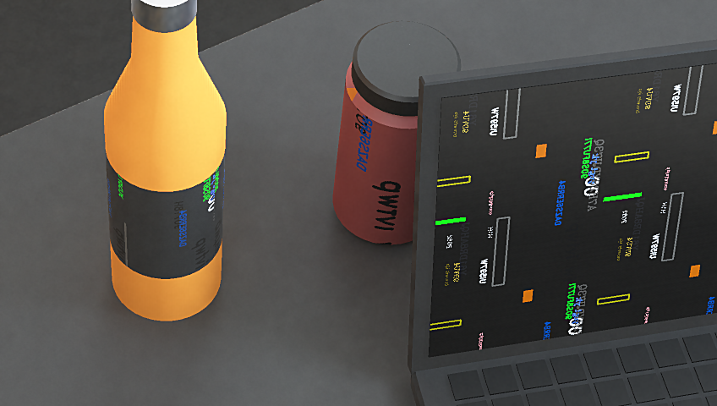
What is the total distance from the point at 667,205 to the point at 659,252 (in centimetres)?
3.1

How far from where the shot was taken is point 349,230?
1.030 meters

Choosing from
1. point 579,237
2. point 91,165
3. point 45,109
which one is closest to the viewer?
point 579,237

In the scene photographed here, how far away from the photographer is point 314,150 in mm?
1072

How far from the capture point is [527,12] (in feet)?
3.783

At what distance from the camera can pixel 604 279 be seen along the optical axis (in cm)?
96.3

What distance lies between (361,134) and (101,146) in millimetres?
180

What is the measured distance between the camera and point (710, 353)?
991mm

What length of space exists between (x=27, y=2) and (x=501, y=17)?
1.021 m

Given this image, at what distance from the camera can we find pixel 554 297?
96.2cm

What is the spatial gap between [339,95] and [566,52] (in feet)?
0.486

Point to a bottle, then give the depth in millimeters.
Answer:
[165,167], 886 millimeters

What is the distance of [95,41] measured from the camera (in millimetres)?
2026

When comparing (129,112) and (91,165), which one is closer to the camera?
(129,112)

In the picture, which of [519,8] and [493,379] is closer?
[493,379]

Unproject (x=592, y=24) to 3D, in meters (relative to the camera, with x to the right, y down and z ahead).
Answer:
(0.147, -0.112, 1.151)

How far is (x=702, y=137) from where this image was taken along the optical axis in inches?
36.22

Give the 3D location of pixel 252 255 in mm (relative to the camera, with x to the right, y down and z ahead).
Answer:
(-59, 30, 1023)
